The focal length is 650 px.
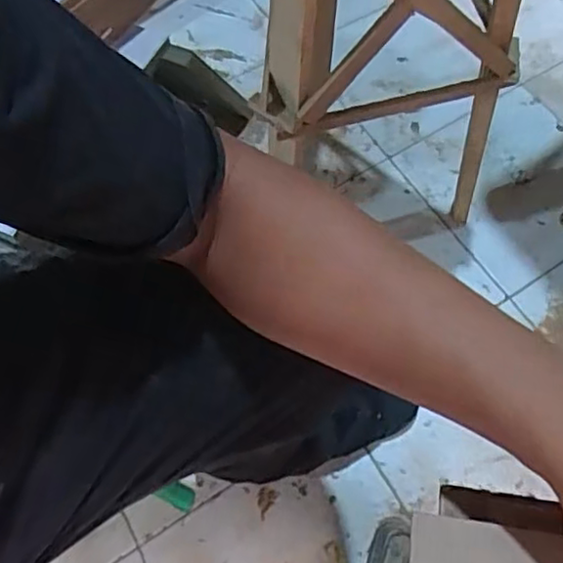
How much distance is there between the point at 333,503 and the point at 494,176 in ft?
1.851

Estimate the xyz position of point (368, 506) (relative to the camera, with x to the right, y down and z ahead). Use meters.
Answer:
(0.111, 0.274, 0.860)

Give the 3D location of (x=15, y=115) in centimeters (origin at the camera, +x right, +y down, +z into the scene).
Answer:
(-11.3, -7.1, 27.1)

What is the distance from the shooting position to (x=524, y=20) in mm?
1160

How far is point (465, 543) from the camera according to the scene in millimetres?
353

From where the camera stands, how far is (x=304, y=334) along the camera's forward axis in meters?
0.362

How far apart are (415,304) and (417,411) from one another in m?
0.591

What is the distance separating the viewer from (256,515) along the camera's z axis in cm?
86.7

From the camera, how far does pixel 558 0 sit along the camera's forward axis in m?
1.193

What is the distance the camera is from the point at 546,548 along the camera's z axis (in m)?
0.346

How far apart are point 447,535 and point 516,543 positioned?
0.034m

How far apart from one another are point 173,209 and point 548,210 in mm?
840

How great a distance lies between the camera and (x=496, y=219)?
3.393 ft

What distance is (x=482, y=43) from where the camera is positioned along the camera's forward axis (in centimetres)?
63.7

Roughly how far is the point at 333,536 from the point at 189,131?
0.649 m

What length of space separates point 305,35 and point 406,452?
0.555 metres

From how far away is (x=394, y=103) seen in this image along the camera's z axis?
0.697 meters

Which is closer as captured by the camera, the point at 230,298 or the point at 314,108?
the point at 230,298

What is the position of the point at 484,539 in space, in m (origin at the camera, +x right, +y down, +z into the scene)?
(0.105, 0.129, 0.352)
